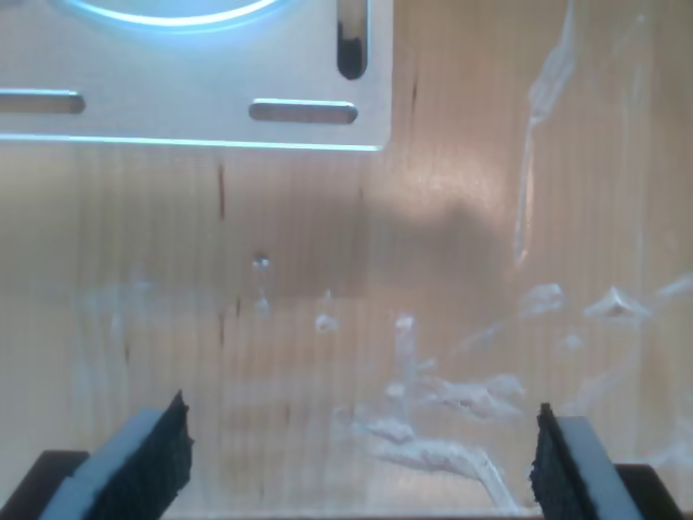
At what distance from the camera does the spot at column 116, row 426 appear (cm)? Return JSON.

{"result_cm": 19.9}

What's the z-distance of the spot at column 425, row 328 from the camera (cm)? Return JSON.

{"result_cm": 20.6}

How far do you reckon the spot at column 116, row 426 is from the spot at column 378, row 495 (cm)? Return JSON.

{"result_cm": 8.3}

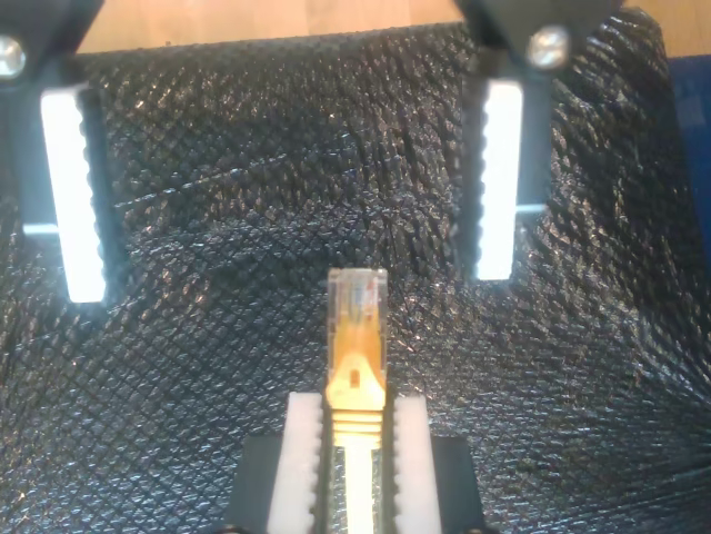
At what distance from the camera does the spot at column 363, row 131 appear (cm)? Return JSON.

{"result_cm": 45.0}

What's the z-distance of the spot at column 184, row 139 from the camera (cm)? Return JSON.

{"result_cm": 44.2}

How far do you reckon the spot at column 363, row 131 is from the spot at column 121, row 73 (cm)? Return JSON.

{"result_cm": 16.2}

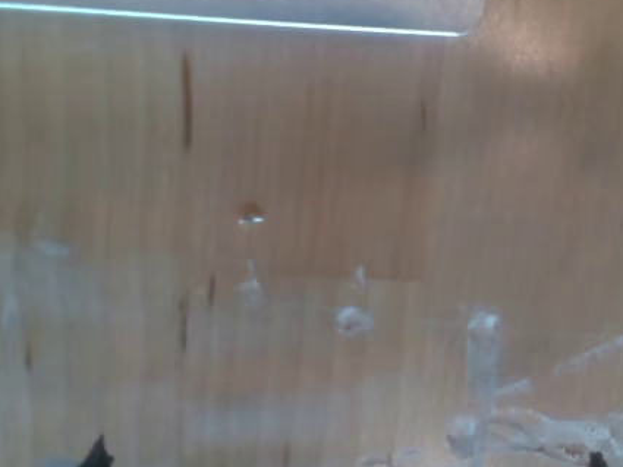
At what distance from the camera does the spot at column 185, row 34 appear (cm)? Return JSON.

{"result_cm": 15.7}

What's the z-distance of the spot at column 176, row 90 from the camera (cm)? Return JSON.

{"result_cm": 15.8}

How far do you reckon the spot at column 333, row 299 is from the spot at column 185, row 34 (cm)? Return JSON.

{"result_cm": 5.4}

